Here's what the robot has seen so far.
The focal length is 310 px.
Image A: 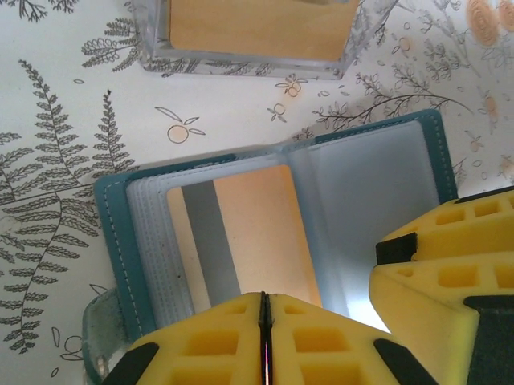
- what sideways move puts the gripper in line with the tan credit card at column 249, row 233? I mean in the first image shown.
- left 0.006 m
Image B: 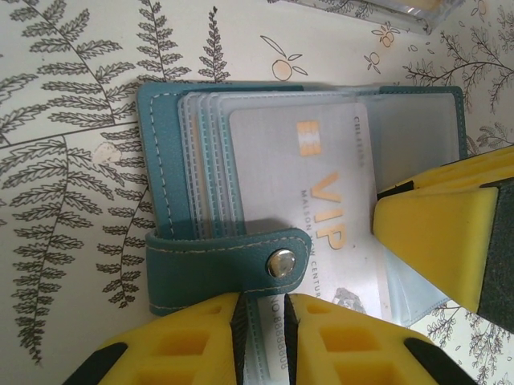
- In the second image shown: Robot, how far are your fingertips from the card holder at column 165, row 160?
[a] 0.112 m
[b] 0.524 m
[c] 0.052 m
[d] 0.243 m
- [c]
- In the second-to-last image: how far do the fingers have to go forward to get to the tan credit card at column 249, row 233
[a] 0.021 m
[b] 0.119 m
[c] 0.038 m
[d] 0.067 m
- [c]
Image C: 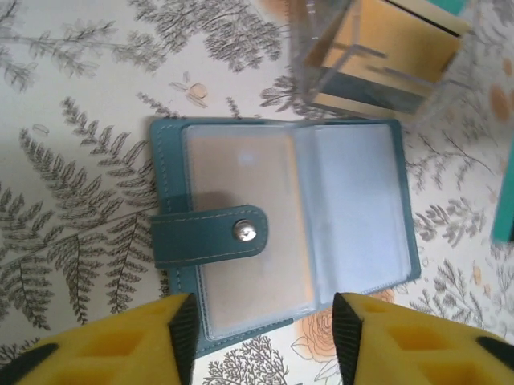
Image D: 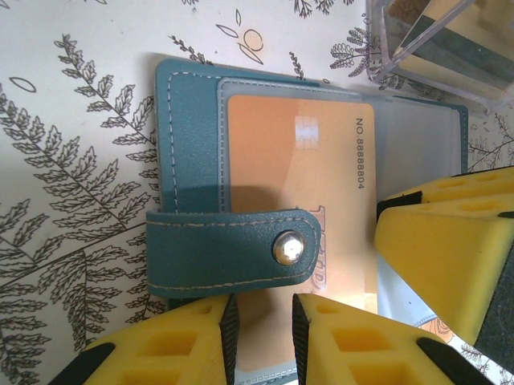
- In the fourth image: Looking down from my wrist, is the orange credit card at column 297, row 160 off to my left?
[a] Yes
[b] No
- [b]
